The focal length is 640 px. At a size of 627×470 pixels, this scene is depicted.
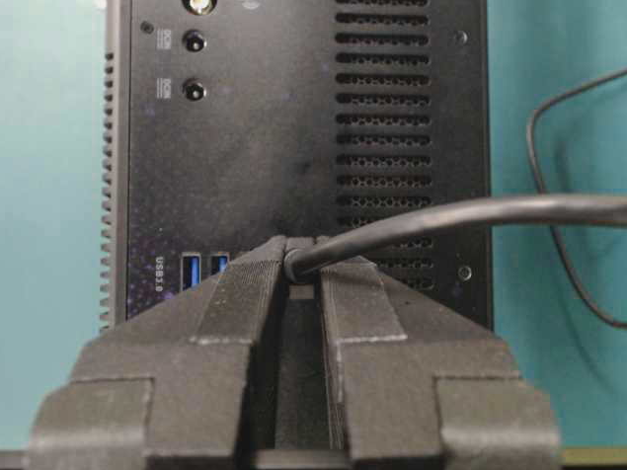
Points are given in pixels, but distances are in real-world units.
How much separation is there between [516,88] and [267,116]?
0.831 ft

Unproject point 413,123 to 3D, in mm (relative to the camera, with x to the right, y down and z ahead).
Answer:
(31, -34, 199)

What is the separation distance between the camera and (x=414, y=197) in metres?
0.198

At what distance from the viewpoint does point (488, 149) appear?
20.4 cm

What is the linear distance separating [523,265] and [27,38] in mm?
320

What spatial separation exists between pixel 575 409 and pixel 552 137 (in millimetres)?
165

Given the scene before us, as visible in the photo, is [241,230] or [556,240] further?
[556,240]

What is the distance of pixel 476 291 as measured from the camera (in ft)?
0.647

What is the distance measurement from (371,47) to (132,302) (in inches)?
4.13

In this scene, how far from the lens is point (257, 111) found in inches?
7.60

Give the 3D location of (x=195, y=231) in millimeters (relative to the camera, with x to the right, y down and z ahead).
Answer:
(-35, -1, 189)

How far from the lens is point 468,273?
0.197 m

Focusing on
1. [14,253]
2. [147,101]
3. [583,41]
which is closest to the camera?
[147,101]

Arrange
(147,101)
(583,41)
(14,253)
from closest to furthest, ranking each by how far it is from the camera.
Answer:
(147,101)
(14,253)
(583,41)

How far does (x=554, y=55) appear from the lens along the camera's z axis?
1.315 ft

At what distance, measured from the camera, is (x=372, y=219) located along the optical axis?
0.644 feet

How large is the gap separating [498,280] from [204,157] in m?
0.246

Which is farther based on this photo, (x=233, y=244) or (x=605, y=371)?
(x=605, y=371)

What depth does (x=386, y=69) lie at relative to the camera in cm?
19.8

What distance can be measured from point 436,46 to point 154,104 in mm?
88

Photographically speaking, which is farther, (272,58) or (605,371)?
(605,371)

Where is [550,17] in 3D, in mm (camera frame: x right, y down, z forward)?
(147, -135, 402)

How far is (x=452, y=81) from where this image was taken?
0.201 meters
